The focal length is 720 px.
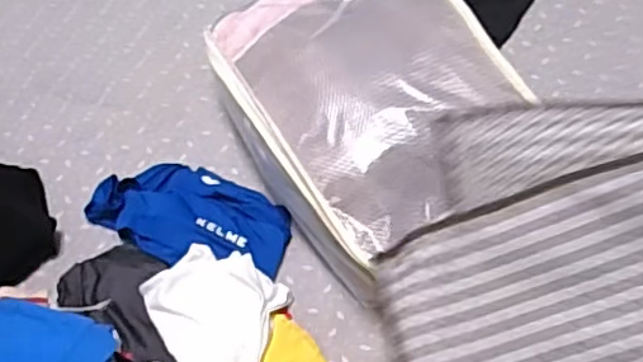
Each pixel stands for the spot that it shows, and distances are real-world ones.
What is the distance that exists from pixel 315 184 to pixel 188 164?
284mm

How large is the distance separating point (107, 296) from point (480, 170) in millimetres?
541

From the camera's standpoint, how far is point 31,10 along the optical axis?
1194 millimetres

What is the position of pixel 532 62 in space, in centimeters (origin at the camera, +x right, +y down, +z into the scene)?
(31.9, -17.9, 110.8)

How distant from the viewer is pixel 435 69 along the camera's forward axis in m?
0.892

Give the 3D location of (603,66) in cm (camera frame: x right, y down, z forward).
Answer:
(42.4, -17.2, 110.2)

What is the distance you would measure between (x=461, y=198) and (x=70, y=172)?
0.617 meters

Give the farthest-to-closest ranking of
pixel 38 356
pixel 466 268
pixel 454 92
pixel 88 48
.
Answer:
pixel 88 48
pixel 454 92
pixel 38 356
pixel 466 268

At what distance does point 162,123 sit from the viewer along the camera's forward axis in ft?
3.614

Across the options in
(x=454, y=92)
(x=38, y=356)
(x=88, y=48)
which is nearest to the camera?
(x=38, y=356)

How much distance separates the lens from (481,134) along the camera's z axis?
28.79 inches

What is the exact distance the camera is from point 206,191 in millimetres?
1023

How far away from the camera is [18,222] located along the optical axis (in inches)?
40.39

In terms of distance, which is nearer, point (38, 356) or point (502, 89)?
point (38, 356)

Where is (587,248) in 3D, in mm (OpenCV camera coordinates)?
(239, 61, 653)

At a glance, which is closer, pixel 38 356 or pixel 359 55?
pixel 38 356

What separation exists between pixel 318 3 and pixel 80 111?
430 millimetres

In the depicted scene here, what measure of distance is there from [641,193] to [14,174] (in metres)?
0.836

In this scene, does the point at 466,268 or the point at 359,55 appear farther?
the point at 359,55

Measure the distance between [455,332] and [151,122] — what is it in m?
0.630

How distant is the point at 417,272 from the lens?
0.684 metres

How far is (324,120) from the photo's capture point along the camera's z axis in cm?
87.5

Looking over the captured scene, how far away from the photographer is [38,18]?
3.903ft
